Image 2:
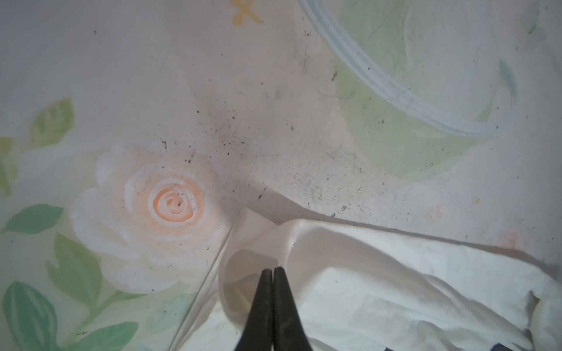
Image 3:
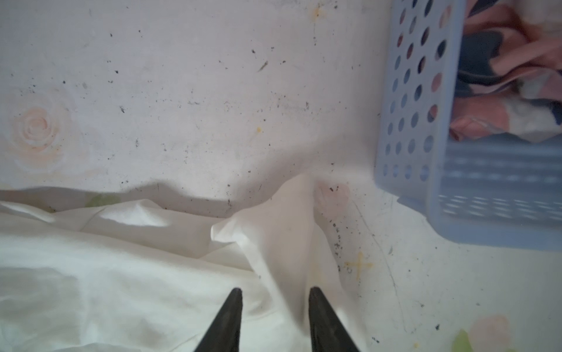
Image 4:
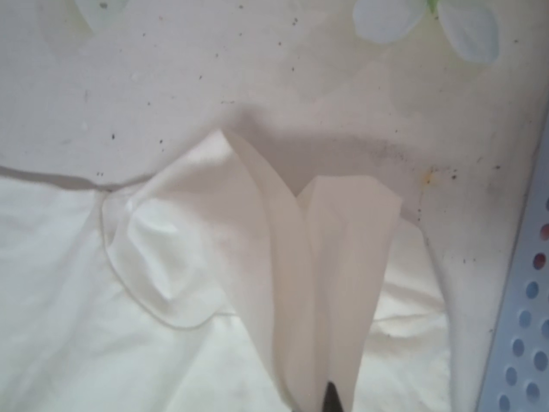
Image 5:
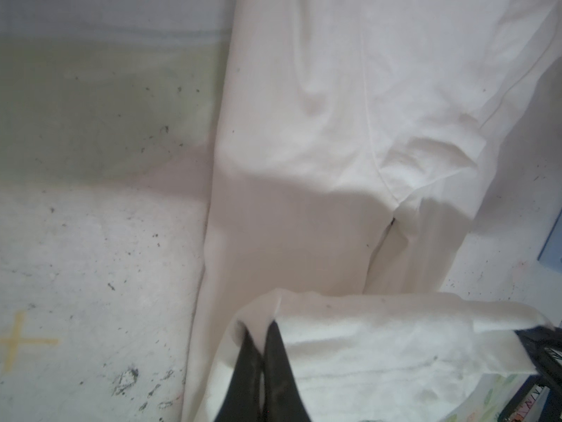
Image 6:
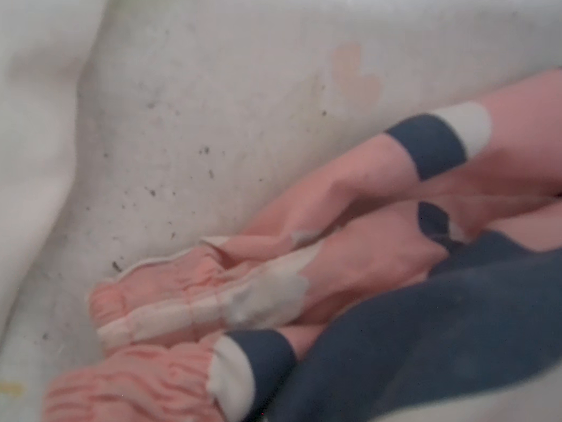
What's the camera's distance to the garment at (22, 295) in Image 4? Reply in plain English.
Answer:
Roughly 7.1 in from the viewpoint.
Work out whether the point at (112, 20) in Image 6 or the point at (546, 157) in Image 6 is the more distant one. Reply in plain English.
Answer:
It's the point at (546, 157) in Image 6.
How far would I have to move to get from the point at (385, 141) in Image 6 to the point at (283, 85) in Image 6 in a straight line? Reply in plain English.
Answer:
Roughly 1.0 in in a straight line.
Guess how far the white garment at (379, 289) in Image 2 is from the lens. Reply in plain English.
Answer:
That's 7.1 in.
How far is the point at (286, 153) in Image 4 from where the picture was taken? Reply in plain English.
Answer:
That's 6.7 in.
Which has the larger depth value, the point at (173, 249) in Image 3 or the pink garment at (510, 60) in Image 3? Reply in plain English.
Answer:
The farther one is the point at (173, 249) in Image 3.
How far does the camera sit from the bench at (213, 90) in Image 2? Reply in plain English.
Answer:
Around 5.3 in.
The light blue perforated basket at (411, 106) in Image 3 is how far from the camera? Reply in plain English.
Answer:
About 4.8 in.
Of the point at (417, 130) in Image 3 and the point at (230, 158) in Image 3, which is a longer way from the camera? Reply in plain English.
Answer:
The farther one is the point at (230, 158) in Image 3.
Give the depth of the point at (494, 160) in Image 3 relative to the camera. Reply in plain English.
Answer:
6.6 in.
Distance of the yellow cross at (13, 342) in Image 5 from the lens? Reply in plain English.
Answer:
It's about 4.1 in away.
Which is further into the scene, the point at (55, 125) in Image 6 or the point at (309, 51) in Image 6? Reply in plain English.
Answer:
The point at (309, 51) in Image 6 is deeper.
